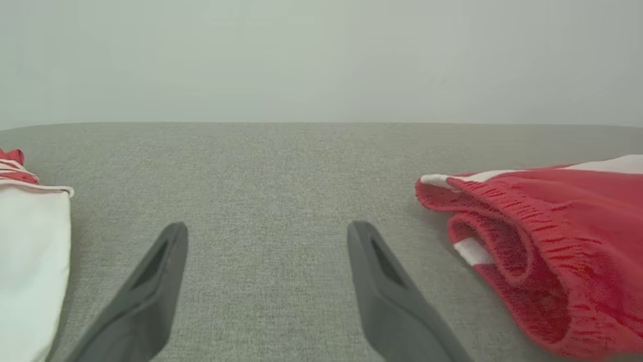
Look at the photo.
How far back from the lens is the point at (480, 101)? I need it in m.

0.632 m.

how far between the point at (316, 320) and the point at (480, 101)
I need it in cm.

My estimate is 52.7 cm.

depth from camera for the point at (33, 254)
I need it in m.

That's 0.188 m.

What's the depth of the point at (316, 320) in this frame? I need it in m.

It's 0.195 m away.

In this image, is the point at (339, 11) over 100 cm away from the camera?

no

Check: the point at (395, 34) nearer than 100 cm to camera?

yes

